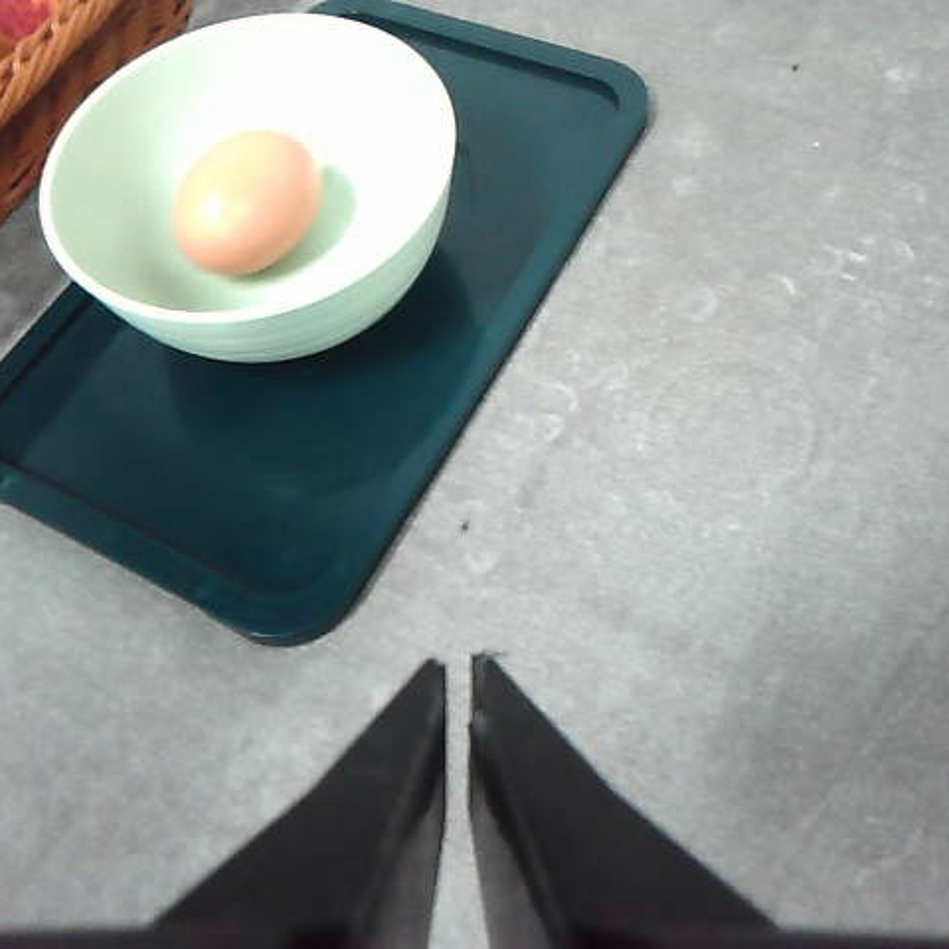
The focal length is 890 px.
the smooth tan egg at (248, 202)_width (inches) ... 2.2
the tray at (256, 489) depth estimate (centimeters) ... 29.6
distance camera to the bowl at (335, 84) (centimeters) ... 32.4
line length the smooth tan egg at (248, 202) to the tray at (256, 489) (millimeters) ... 96
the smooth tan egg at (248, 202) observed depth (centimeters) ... 30.0
